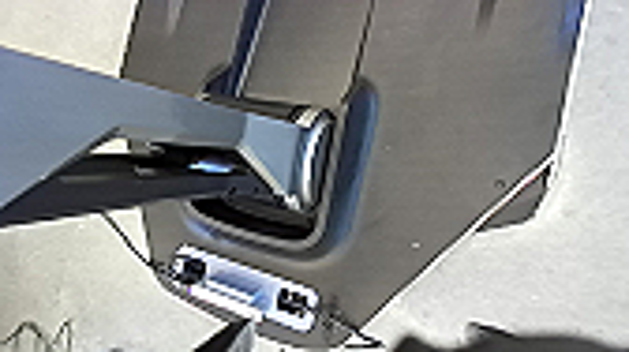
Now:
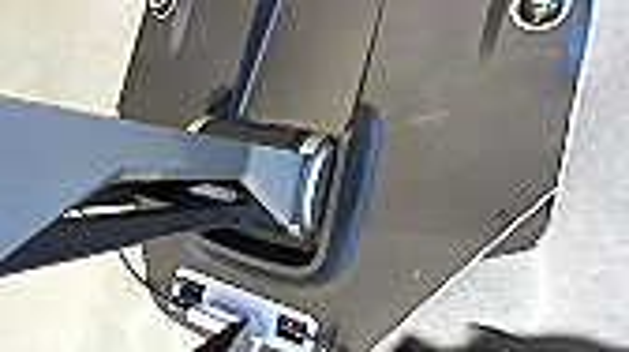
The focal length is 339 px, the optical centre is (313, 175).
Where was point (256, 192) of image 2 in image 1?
[252, 162]
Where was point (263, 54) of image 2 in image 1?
[260, 33]
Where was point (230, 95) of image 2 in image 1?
[227, 74]
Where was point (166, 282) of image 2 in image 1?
[169, 261]
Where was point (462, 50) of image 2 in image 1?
[459, 20]
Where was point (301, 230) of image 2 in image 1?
[300, 204]
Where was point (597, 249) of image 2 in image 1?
[598, 223]
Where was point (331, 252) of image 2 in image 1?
[331, 222]
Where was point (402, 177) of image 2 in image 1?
[399, 150]
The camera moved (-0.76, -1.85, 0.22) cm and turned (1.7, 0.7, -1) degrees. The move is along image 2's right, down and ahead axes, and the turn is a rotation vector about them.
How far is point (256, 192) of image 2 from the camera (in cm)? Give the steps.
In image 1: (252, 162)
Lens distortion: small
With the camera's turn undone = (252, 162) rotated by (-1.7, -0.7, 1) degrees = (248, 171)
Parallax in y = 171 - 192 = -21 px
Pixels from centre = 171 - 175 = -4 px
Depth = (focal length * move down - pixels from centre * move ahead) / parallax = (339 * (-1.85) - (-4) * 0.22) / (-21) = (-627.15 - (-0.88)) / (-21) = -626.27 / (-21) = 29.8 cm
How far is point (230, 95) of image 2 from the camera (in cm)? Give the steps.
In image 1: (227, 74)
Lens distortion: small
With the camera's turn undone = (227, 74) rotated by (-1.7, -0.7, 1) degrees = (225, 83)
Parallax in y = 83 - 95 = -12 px
Pixels from centre = 83 - 175 = -92 px
Depth = (focal length * move down - pixels from centre * move ahead) / parallax = (339 * (-1.85) - (-92) * 0.22) / (-12) = (-627.15 - (-20.24)) / (-12) = -606.91 / (-12) = 50.6 cm
